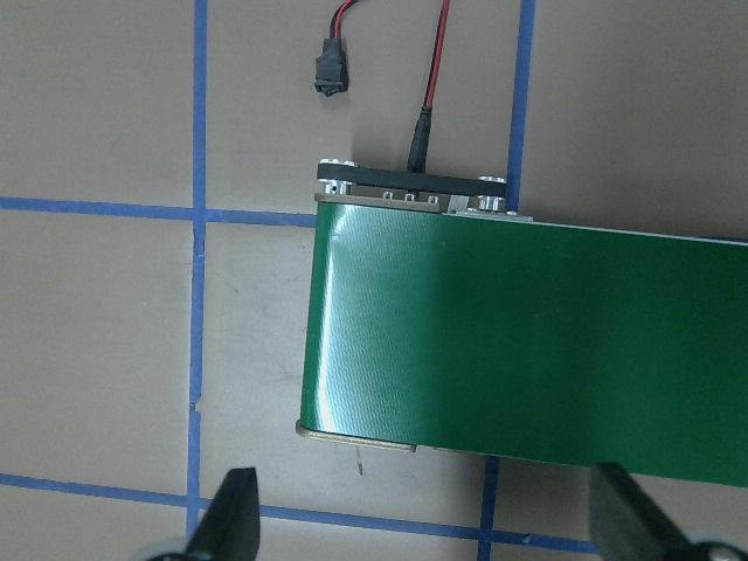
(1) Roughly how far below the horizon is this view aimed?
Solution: 81 deg
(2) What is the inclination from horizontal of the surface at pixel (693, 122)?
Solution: 0 deg
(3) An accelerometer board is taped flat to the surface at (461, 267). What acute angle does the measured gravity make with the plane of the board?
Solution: 89 deg
